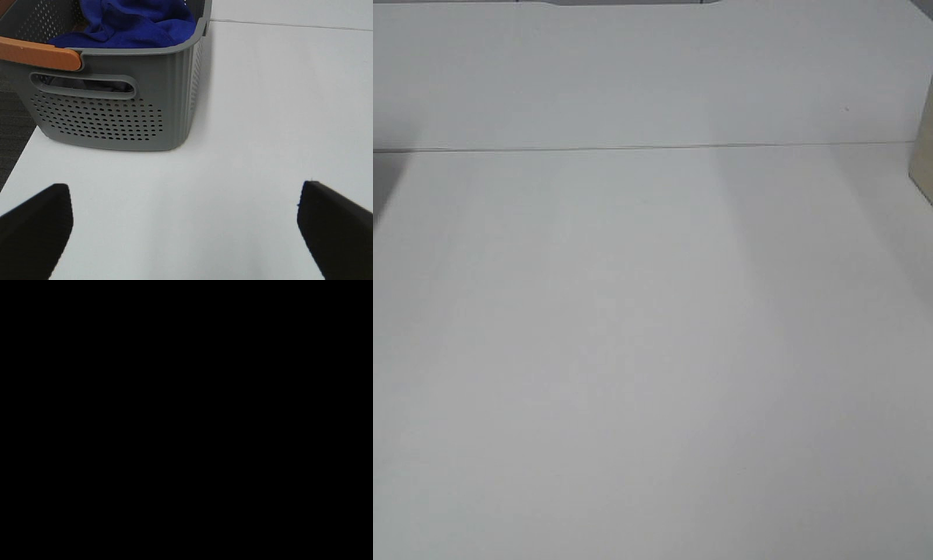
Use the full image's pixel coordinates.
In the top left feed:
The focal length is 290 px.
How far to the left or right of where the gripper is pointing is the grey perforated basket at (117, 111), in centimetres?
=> Looks like 8.1cm left.
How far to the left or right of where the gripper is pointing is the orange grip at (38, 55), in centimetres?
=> Looks like 14.4cm left.
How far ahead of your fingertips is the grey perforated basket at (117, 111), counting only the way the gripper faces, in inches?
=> It's 9.5in.
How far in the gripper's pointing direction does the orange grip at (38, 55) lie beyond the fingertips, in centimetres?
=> Something like 19.6cm.
